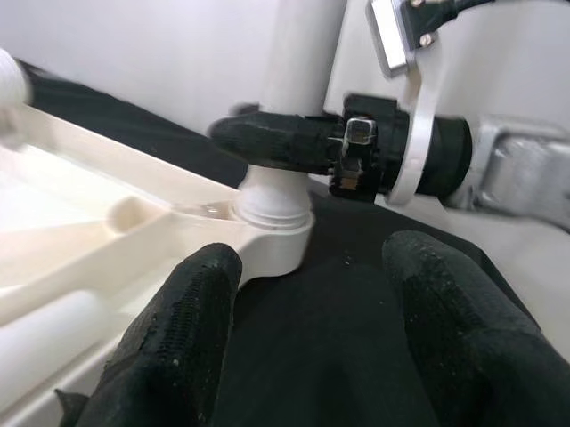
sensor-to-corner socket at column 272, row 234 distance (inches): 8.9
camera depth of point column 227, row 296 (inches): 3.4
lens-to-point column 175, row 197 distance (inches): 11.5
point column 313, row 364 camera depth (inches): 7.9
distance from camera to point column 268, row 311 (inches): 9.0
